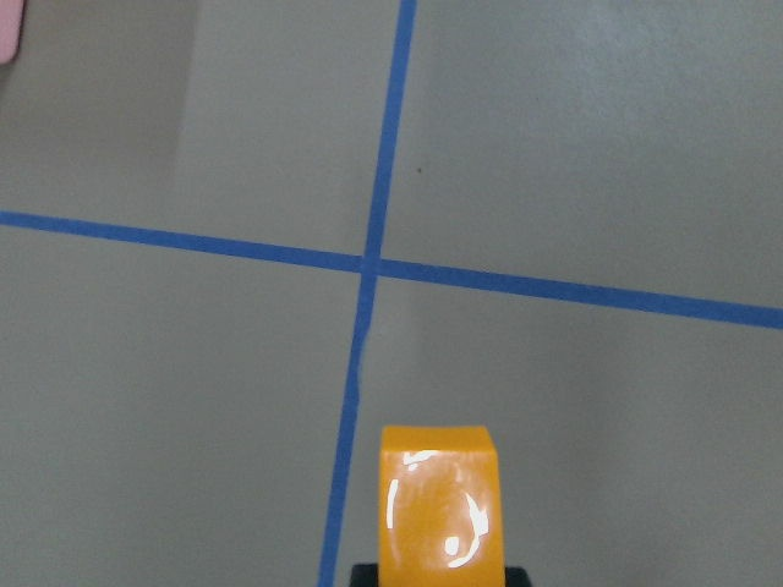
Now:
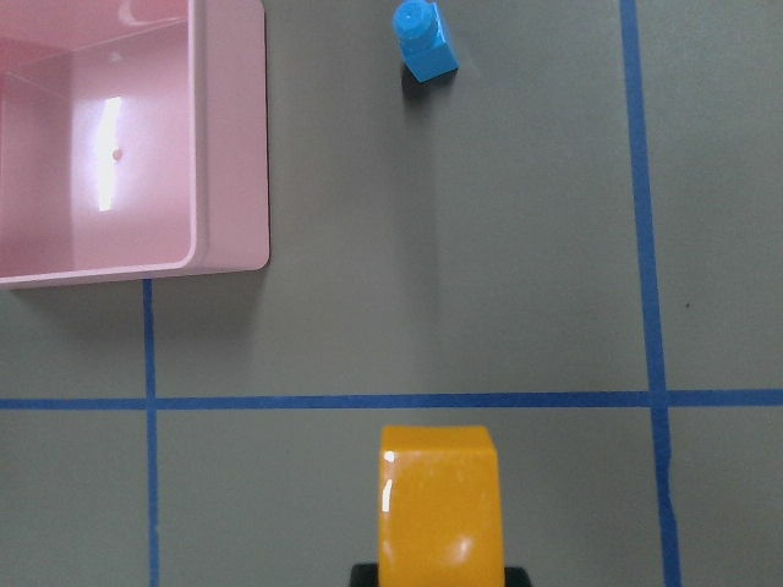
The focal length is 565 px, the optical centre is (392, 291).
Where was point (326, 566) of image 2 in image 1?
[15, 400]
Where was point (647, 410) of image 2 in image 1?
[357, 276]
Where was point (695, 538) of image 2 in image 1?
[375, 415]
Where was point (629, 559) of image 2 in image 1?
[308, 428]
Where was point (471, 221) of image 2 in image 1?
[230, 47]
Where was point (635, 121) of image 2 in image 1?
out of view
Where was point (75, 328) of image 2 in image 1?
out of view
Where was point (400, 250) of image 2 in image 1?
[153, 67]
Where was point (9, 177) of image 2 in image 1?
out of view
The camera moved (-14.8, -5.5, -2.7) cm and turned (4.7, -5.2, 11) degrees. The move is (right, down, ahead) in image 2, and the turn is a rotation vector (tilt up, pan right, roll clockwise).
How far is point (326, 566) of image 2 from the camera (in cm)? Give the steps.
Match in image 1: (15, 400)
Lens distortion: small
Without the rotation = (15, 400) rotated by (-4.7, 5.2, -11) degrees = (108, 505)
Shift in x = 108 − 326 = -218 px
Pixels from centre = 108 − 392 = -284 px
Depth = (focal length × move right − pixels from centre × move ahead) / shift = (565 × (-14.8) − (-284) × (-2.7)) / (-218) = (-8362 − 766.8) / (-218) = -9128.8 / (-218) = 41.9 cm
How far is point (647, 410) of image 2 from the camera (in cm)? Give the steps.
Match in image 1: (357, 276)
Lens distortion: small
Without the rotation = (357, 276) rotated by (-4.7, 5.2, -11) degrees = (410, 324)
Shift in x = 410 − 647 = -237 px
Pixels from centre = 410 − 392 = 18 px
Depth = (focal length × move right − pixels from centre × move ahead) / shift = (565 × (-14.8) − 18 × (-2.7)) / (-237) = (-8362 − (-48.6)) / (-237) = -8313.4 / (-237) = 35.1 cm
